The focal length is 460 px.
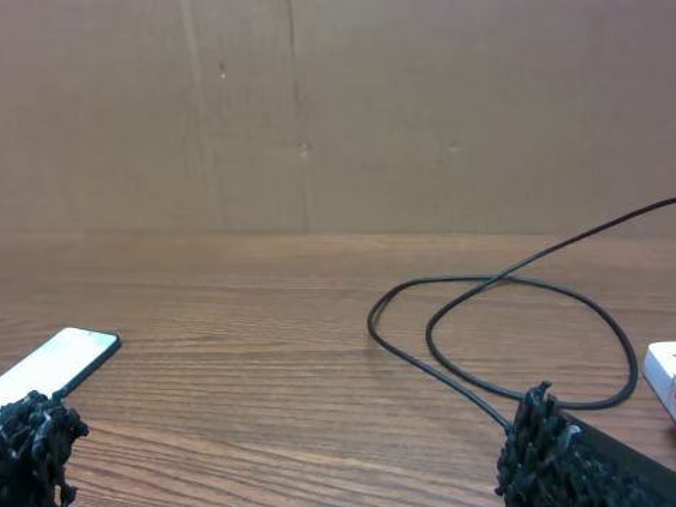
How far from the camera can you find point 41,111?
644 millimetres

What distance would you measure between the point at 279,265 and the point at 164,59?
31.6cm

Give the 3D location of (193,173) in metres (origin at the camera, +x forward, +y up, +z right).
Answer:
(0.648, 0.116, -0.211)

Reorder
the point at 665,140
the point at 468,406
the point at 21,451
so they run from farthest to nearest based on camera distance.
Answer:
the point at 665,140
the point at 468,406
the point at 21,451

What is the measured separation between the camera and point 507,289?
0.49 metres

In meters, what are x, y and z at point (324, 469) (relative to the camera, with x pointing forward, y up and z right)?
(0.302, -0.143, -0.009)

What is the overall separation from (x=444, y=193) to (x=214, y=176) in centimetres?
31.8

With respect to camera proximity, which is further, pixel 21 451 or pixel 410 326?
pixel 410 326

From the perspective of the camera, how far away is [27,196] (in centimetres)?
71.1

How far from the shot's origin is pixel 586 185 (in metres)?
0.57

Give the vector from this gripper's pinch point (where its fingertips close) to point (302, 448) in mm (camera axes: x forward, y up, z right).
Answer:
(225, -102, -16)

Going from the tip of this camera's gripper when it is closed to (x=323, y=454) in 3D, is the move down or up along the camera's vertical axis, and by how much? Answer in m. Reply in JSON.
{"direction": "down", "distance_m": 0.103}

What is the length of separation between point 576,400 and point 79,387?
1.314 ft

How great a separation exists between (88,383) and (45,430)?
35.7 cm

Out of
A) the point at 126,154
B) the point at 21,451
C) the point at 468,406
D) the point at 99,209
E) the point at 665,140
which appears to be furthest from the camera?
the point at 99,209

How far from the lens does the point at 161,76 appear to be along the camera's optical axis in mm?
595

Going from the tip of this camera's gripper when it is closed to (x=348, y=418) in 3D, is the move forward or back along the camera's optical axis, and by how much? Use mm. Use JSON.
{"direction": "forward", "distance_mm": 247}

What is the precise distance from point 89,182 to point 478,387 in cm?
62.8

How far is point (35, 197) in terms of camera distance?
71.0cm

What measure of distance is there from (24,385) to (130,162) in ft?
1.25

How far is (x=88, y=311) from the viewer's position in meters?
0.49

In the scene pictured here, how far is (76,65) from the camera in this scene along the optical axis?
0.60m

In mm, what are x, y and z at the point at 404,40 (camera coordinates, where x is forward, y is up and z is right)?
(536, 247, 76)

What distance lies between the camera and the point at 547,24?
1.669ft

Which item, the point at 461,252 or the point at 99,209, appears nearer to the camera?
the point at 461,252

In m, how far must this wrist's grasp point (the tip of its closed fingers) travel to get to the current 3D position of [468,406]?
0.28

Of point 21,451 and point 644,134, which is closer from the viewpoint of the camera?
point 21,451
